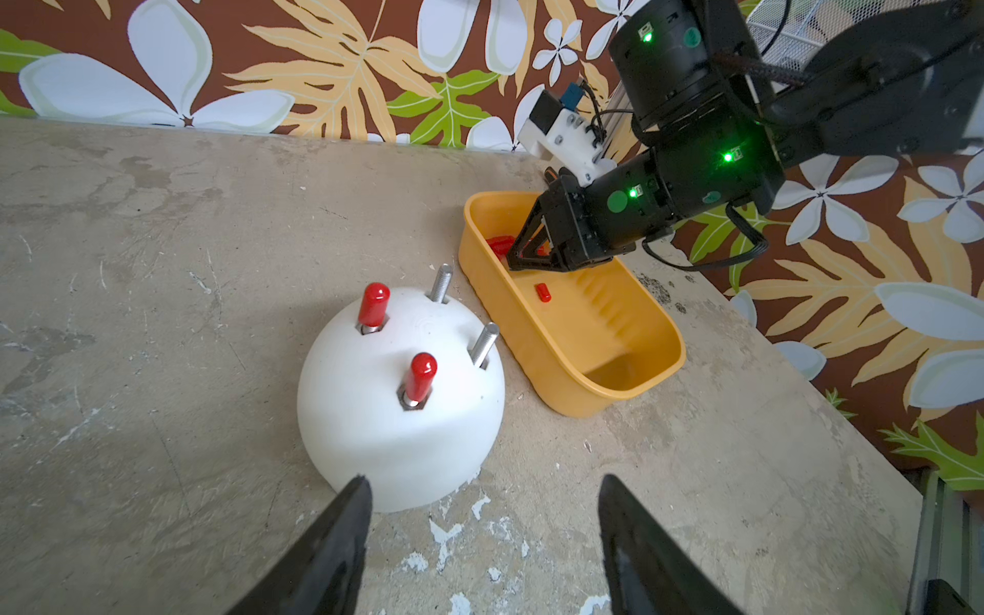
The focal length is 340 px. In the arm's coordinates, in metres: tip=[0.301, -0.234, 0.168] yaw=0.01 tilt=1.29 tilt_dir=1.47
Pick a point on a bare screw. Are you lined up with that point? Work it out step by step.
Bare screw: pixel (442, 280)
Spot straight below the gripper: (394, 591)
Gap right in the image ~ -0.017 m, after correcting for the viewing angle (in raw pixels, the point is right of the landing spot)
Gap up in the image ~ 0.106 m
Image right, in the arm's axes = (cos(yaw), sin(yaw)) = (cos(0.01), sin(0.01)) = (1.000, 0.010)
Image up, in the arm's axes = (-sin(yaw), cos(yaw)) = (-0.010, 1.000)
Move = gap right * image right + gap up * image up = -0.017 * (1.000, 0.010) + 0.106 * (-0.010, 1.000) = (-0.018, 0.106) m
Target = tip + move = (0.301, -0.234) + (-0.018, 0.106) = (0.283, -0.128) m
Length of the move = sqrt((-0.018)**2 + 0.106**2) = 0.108 m
Lined up (within 0.02 m)? 0.108 >= 0.02, so no
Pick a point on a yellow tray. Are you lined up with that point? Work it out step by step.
Yellow tray: pixel (596, 344)
Spot straight below the gripper: (394, 591)
Gap right in the image ~ 0.183 m
Gap up in the image ~ 0.212 m
Image right, in the arm's axes = (cos(yaw), sin(yaw)) = (cos(0.01), sin(0.01)) = (1.000, 0.010)
Image up, in the arm's axes = (-sin(yaw), cos(yaw)) = (-0.010, 1.000)
Move = gap right * image right + gap up * image up = 0.183 * (1.000, 0.010) + 0.212 * (-0.010, 1.000) = (0.181, 0.214) m
Target = tip + move = (0.301, -0.234) + (0.181, 0.214) = (0.482, -0.020) m
Length of the move = sqrt(0.181**2 + 0.214**2) = 0.280 m
Lined up (within 0.02 m)? 0.280 >= 0.02, so no
